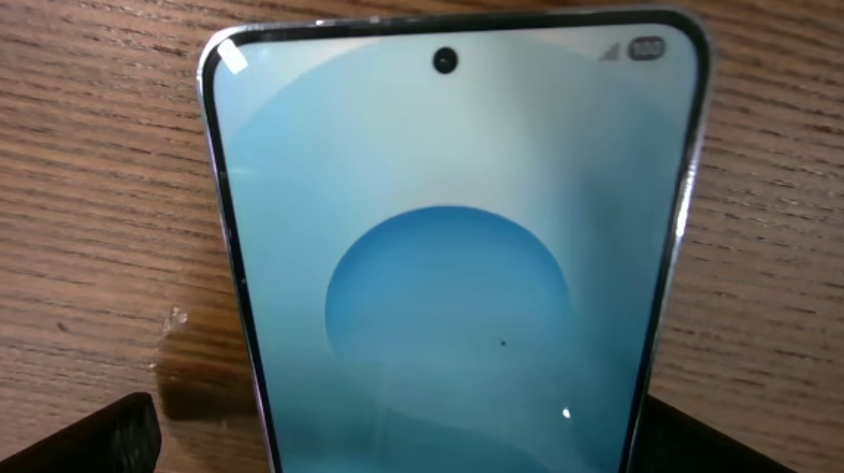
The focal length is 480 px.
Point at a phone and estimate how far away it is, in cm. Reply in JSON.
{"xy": [453, 152], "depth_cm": 6.9}
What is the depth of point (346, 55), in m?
0.066
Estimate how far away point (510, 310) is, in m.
0.078
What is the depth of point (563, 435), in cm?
8.7
